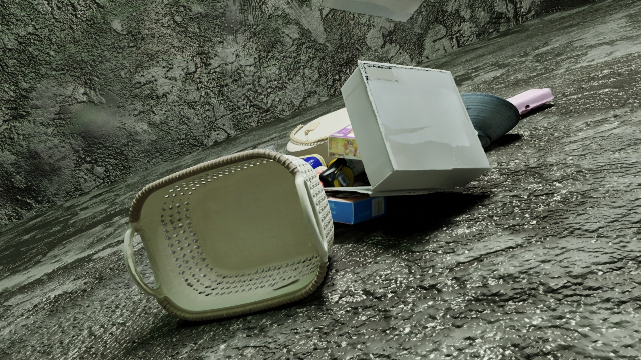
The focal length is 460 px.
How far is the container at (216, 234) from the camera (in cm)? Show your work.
Opposite edges: (125, 234), (334, 234)
Actual size ≈ 26.3 cm
Size in pixels = 334 - 125 = 209 px
Depth = focal length · actual size / size in pixels = 460 · 26.3 / 209 = 57.9 cm
